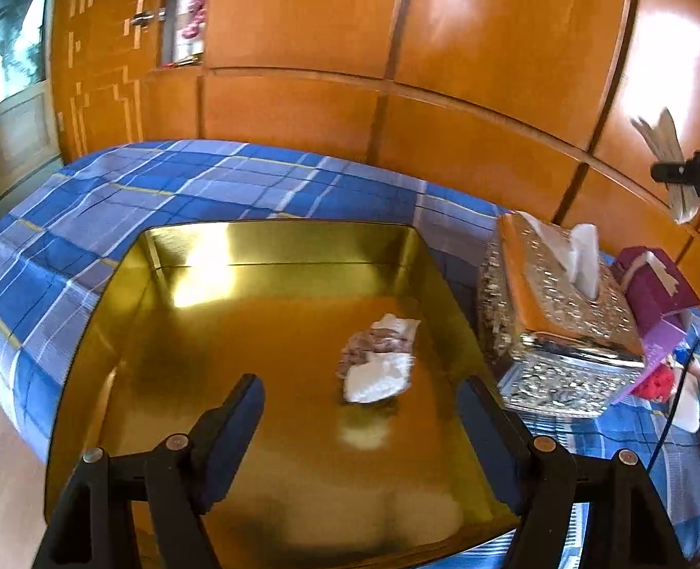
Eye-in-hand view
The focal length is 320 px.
How far is pixel (353, 102) from where the picture was taken?
Answer: about 49.2 centimeters
i need the depth for pixel (573, 151)
Answer: about 42.4 centimeters
At which pixel can you see the gold tray, and how far away, in cm?
Answer: (104, 344), 19.0 centimeters
Guess how far the blue plaid bedspread at (156, 185) is from the lens.
Answer: about 42.6 centimeters
Find a silver tissue box and give the pixel.
Answer: (558, 324)
